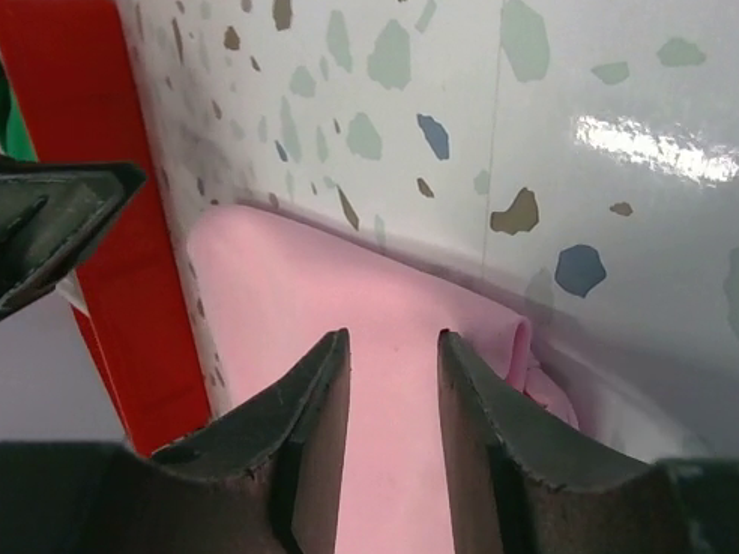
Compute the lateral displacement of the pink shirt seen at column 280, row 292 from the center of the fingertips. (Unit: inches)
Roughly 2.2 inches left.

how far in front of the tool tip is the pink shirt seen at column 280, row 292, along the approach
(Unit: inches)
Estimated 3.8 inches.

